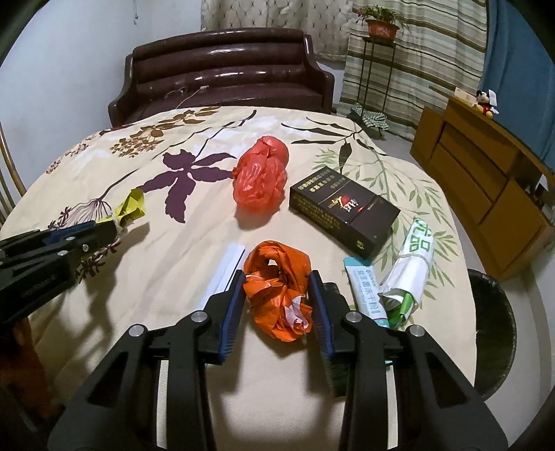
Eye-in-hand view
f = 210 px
Q: In terms of distance to the camera, which is greater: pixel (412, 196) or pixel (273, 292)?
A: Of pixel (412, 196) and pixel (273, 292), the one with the larger depth is pixel (412, 196).
Q: Find out if pixel (299, 153) is farther than 50 cm from the camera
Reply YES or NO.
A: NO
Q: Where along the depth axis is pixel (246, 71), counting from the camera, in centimetres?
A: From the lens, pixel (246, 71) is about 164.1 cm away.
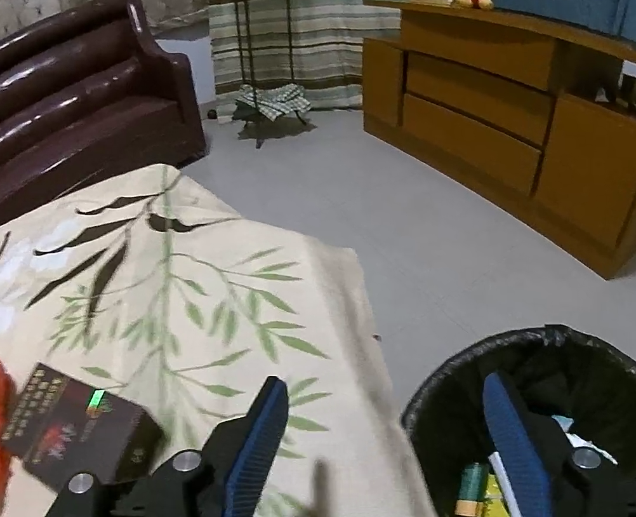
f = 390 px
Q: In terms of distance to the camera, which is greater: pixel (588, 234) or pixel (285, 252)?
A: Of pixel (588, 234) and pixel (285, 252), the one with the larger depth is pixel (588, 234).
Q: Find out if pixel (292, 479) is farther than 20 cm from the camera
Reply YES or NO.
A: NO
Q: Where along the depth axis is pixel (595, 248), counting from the camera, in centimetres?
A: From the lens, pixel (595, 248) is about 98.6 cm away.
